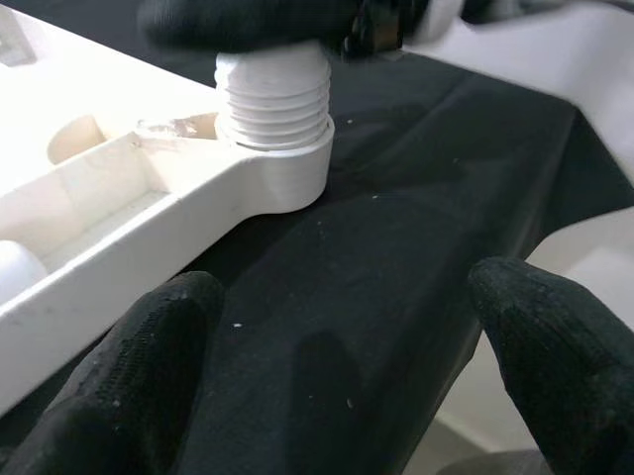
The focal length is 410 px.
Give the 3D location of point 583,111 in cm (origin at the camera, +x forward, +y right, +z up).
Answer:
(34.4, 22.3, 10.9)

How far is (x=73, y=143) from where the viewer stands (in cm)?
21.0

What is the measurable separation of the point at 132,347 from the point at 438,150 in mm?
253

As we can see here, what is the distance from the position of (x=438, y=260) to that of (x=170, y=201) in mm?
133

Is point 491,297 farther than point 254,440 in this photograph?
No

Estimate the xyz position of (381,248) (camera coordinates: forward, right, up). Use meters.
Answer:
(0.212, 0.031, -0.005)

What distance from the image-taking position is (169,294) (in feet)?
0.271

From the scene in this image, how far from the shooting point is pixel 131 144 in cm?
19.8

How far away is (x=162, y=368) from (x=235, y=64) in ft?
0.440

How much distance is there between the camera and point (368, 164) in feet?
0.865

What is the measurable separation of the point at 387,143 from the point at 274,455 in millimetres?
210

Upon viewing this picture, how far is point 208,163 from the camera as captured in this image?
19.9 cm

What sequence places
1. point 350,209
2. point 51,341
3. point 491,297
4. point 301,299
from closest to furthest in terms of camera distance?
point 491,297, point 51,341, point 301,299, point 350,209

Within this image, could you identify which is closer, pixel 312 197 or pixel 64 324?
pixel 64 324

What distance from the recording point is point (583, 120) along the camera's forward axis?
33.1cm

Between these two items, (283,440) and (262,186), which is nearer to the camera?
(283,440)

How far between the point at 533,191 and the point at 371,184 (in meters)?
0.107

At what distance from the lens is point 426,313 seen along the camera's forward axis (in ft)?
0.620

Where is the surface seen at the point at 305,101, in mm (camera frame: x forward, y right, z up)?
(177, -7, 60)

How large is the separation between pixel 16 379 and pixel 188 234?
7.9cm

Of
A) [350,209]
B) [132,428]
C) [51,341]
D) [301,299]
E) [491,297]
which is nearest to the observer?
[132,428]

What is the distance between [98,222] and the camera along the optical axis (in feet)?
0.663

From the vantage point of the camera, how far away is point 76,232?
19.4 centimetres
